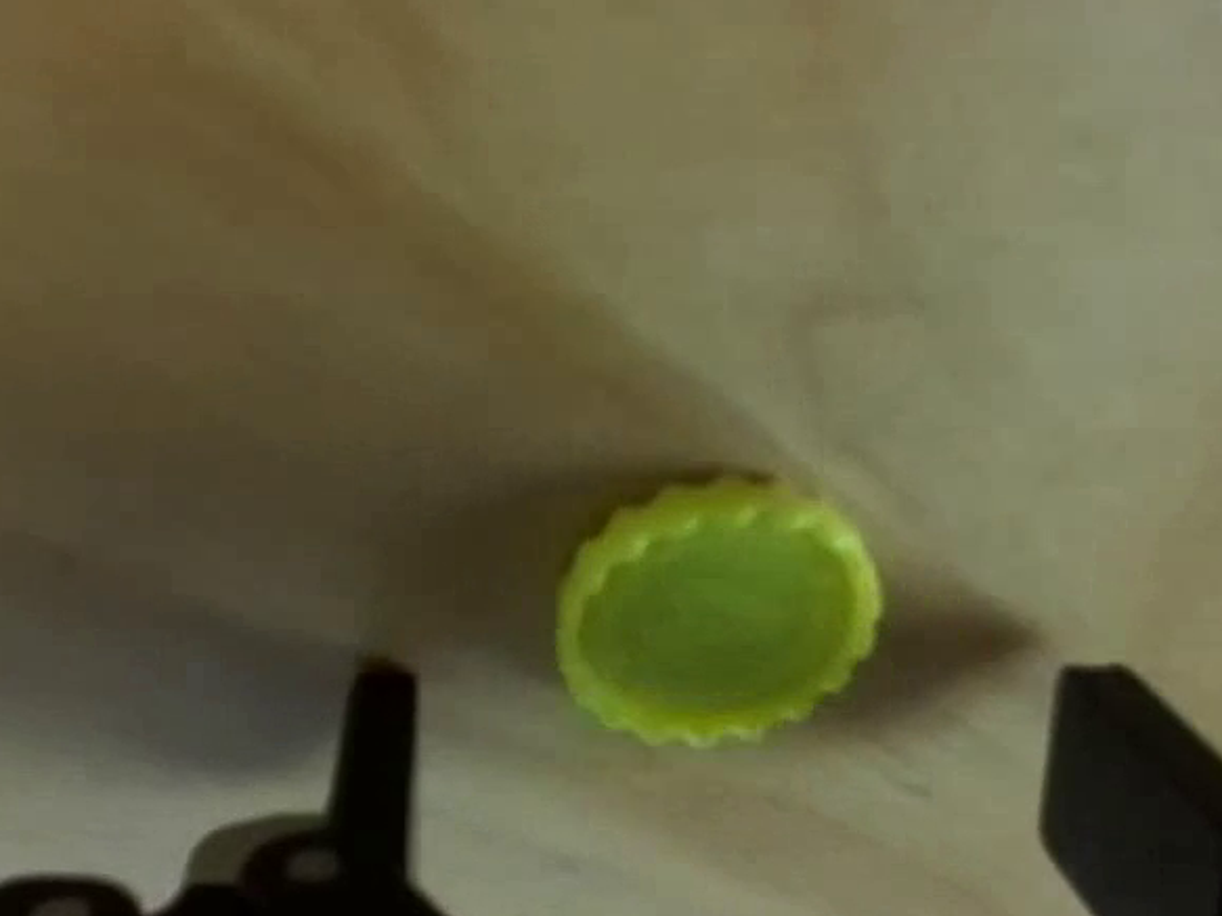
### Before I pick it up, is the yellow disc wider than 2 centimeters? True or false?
true

